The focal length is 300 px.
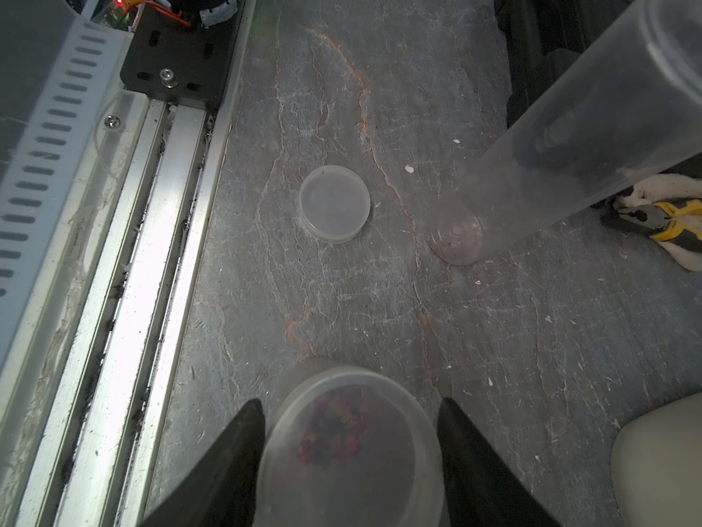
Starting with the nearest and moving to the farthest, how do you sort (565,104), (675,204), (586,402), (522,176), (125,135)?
(565,104)
(522,176)
(125,135)
(586,402)
(675,204)

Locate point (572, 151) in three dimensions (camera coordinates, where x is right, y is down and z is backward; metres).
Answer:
(0.094, -0.045, -0.124)

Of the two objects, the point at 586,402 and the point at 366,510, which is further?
the point at 586,402

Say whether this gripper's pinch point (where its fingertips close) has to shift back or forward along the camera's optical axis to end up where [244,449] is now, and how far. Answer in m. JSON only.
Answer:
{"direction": "back", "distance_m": 0.017}

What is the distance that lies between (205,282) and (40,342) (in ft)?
0.31

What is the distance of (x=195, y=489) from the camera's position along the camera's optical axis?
0.07 m

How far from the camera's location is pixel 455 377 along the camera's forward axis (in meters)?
0.22

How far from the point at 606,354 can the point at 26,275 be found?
431mm

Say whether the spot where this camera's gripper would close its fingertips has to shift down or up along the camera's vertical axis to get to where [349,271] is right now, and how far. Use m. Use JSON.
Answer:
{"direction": "up", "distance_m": 0.043}

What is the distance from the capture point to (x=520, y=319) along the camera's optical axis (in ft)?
0.80

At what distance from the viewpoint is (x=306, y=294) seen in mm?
215

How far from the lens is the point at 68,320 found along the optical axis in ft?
0.60

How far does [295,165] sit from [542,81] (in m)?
0.22

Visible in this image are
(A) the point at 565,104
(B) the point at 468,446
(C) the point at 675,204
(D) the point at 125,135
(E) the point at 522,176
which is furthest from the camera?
(C) the point at 675,204

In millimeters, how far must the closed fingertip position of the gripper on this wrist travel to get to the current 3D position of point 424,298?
149

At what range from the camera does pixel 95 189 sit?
0.20 metres

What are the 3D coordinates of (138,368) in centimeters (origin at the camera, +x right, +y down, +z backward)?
(-13.2, 6.1, -18.6)

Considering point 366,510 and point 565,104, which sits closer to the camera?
point 366,510

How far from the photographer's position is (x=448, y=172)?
26.6cm

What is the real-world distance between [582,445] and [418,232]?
0.20 metres

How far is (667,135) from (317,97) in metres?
0.23

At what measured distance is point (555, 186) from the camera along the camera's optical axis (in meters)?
0.14

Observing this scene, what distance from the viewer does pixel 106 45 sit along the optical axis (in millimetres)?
229

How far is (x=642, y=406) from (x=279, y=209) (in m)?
0.34

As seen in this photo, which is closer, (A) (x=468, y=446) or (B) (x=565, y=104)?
(A) (x=468, y=446)

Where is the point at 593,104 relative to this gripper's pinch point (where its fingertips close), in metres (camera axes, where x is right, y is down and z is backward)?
(0.091, -0.104, -0.013)

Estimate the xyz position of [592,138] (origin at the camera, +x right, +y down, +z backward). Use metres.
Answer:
(0.096, -0.046, -0.115)
